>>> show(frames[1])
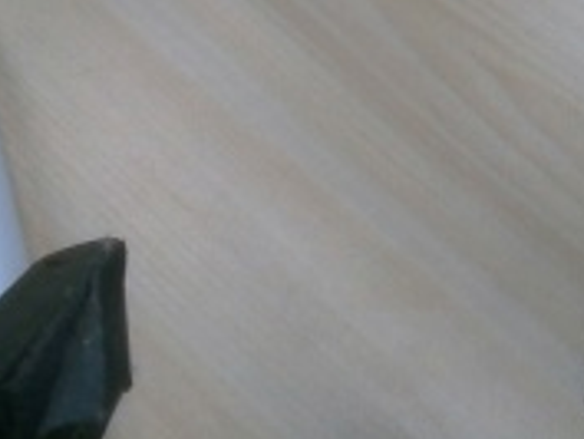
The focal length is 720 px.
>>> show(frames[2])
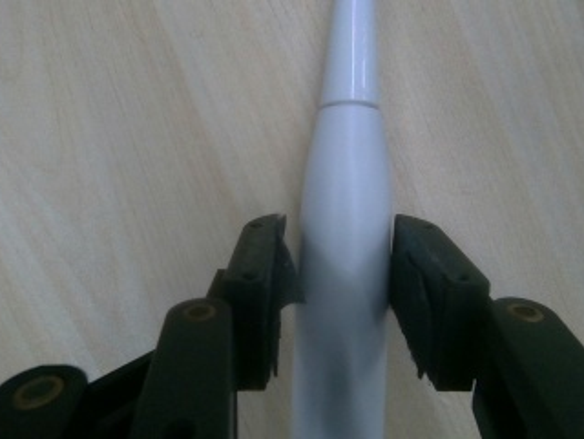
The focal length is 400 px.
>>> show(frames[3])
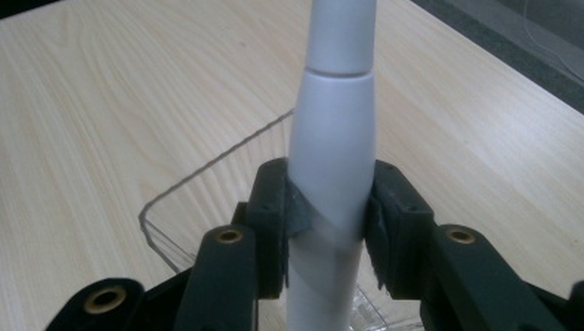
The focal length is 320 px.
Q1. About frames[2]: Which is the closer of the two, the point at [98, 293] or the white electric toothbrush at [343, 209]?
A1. the white electric toothbrush at [343, 209]

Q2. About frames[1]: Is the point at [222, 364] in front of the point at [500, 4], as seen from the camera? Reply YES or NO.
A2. YES

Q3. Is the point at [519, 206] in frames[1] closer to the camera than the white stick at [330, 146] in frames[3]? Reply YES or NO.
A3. NO

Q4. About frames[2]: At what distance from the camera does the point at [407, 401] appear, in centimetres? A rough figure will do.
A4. 12 cm

